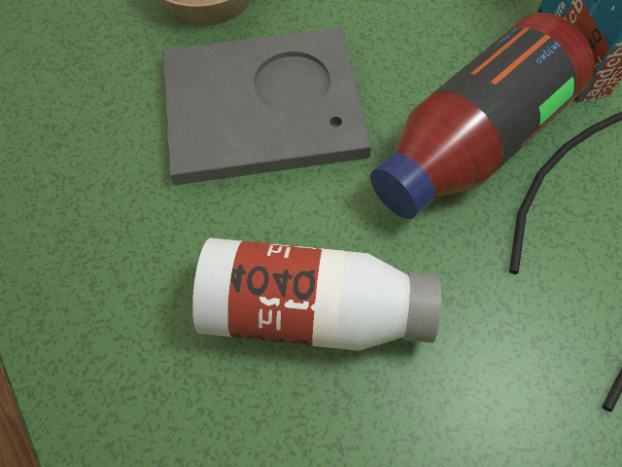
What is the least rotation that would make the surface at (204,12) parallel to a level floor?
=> 71°
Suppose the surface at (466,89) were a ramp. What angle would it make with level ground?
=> 18°
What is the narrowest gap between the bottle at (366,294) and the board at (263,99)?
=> 4.9 centimeters
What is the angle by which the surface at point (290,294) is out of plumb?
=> 71°
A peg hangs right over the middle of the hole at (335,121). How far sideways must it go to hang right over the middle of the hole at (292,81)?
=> 3.7 centimeters
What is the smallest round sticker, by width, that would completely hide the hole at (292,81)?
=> 4.3 centimeters
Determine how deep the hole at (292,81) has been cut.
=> 0.4 centimeters
